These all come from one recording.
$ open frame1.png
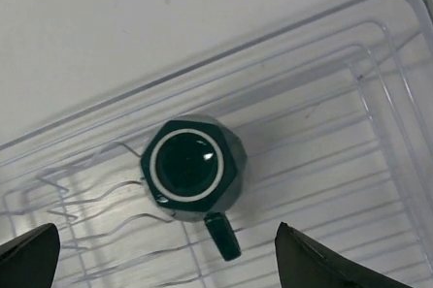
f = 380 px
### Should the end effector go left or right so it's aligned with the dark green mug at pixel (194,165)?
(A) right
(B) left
(A) right

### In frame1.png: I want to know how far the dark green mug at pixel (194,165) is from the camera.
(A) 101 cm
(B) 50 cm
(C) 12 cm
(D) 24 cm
(D) 24 cm

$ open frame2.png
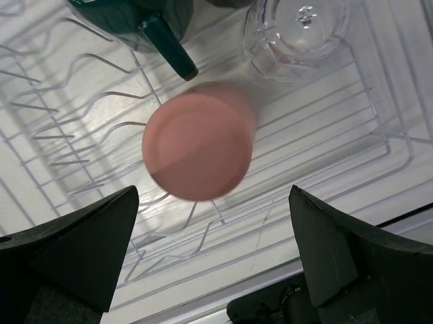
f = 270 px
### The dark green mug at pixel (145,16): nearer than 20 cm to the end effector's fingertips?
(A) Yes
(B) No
(A) Yes

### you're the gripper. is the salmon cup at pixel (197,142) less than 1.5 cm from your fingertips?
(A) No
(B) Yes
(A) No

